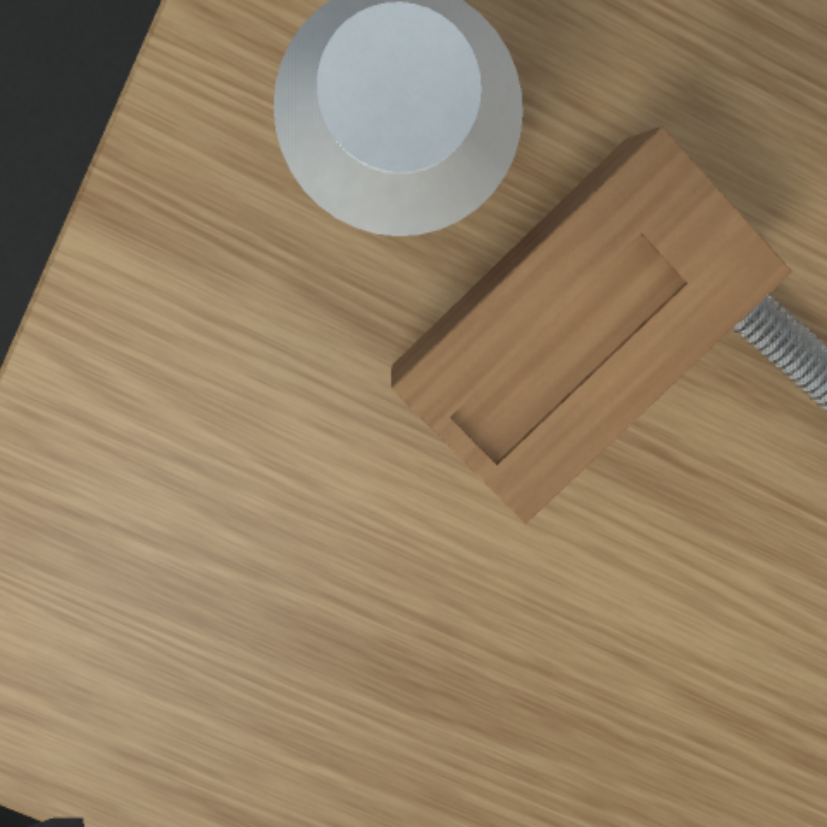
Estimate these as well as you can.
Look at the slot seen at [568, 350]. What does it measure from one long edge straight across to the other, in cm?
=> 2 centimetres.
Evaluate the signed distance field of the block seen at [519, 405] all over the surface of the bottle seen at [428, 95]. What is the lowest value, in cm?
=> 2 centimetres.
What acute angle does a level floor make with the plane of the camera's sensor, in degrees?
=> 9 degrees.
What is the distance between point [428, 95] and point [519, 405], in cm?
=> 12 centimetres.
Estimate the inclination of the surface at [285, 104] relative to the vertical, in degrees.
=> 26 degrees.
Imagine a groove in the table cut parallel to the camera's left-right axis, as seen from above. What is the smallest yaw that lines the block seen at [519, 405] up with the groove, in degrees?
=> 44 degrees.
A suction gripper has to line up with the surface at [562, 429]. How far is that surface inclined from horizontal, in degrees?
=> 0 degrees.
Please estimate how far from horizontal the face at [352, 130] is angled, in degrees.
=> 0 degrees.
